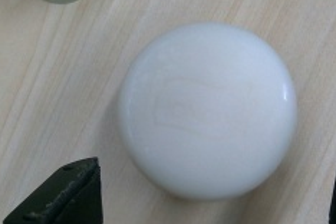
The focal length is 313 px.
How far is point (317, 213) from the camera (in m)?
0.138
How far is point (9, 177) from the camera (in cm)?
14.8
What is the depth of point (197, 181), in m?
0.107
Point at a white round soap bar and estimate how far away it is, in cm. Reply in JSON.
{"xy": [209, 109], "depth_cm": 10.6}
